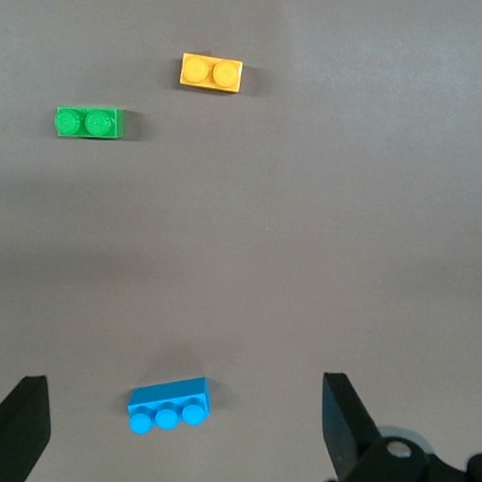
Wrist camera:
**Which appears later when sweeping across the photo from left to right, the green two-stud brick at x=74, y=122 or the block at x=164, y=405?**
the block

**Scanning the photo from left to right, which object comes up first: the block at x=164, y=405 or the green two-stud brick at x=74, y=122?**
the green two-stud brick

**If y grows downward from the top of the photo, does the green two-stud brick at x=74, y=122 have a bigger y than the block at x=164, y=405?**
no

